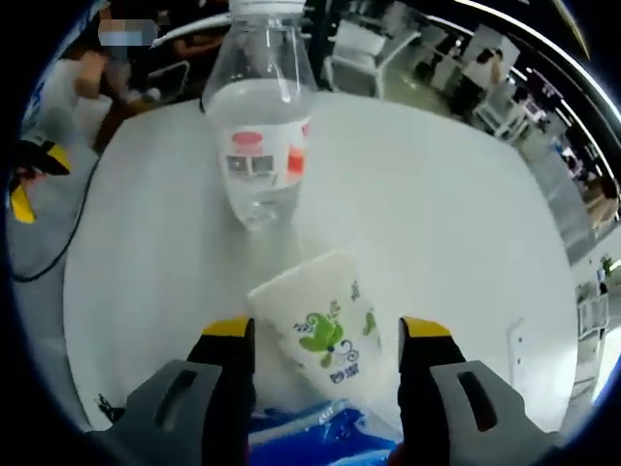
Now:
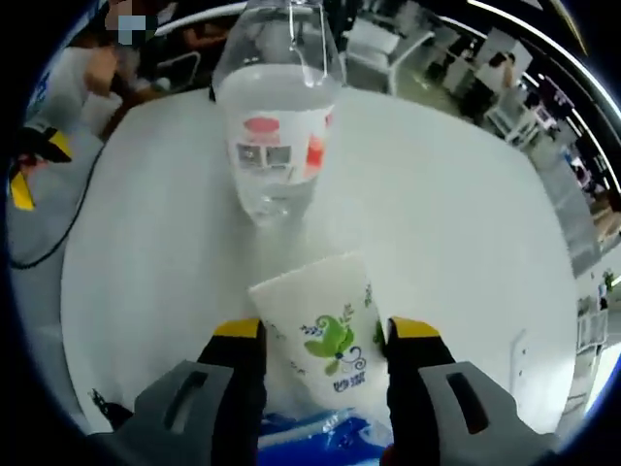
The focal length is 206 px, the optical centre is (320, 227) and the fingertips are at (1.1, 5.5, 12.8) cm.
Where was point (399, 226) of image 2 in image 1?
[386, 225]
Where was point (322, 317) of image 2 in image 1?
[311, 315]
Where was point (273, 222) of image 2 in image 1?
[262, 226]
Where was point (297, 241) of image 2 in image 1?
[287, 243]
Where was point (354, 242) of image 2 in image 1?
[345, 241]
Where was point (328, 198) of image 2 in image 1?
[315, 200]
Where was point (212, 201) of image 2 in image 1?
[206, 209]
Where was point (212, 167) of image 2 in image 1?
[203, 176]
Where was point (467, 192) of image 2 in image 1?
[454, 189]
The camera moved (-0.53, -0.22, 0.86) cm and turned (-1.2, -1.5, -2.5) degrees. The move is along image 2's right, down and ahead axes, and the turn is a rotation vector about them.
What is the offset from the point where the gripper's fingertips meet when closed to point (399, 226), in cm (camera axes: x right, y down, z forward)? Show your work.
Match in image 1: (386, 225)
Lens distortion: small
Corrected for the turn = (386, 225) rotated by (1.2, 1.5, 2.5) degrees = (392, 224)
Disparity in x = 392 − 399 = -7 px, too small to triangulate
Depth by eye ≈ 18.2 cm
Right of the camera ≈ 7.3 cm
Down from the camera ≈ -0.1 cm
Offset = (right, down, depth) − fingertips = (7.3, -0.1, 18.2) − (1.1, 5.5, 12.8) = (6.2, -5.6, 5.4) cm
Would the fingertips close on that exact spot? no
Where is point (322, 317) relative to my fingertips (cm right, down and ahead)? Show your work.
Match in image 1: (311, 315)
Lens distortion: small
Corrected for the turn = (311, 315) rotated by (1.2, 1.5, 2.5) degrees = (313, 310)
Disparity in x = 313 − 322 = -9 px, too small to triangulate
Depth by eye ≈ 8.2 cm
Right of the camera ≈ 0.1 cm
Down from the camera ≈ 3.9 cm
Offset = (right, down, depth) − fingertips = (0.1, 3.9, 8.2) − (1.1, 5.5, 12.8) = (-1.0, -1.6, -4.6) cm
Would the fingertips close on that exact spot? maybe
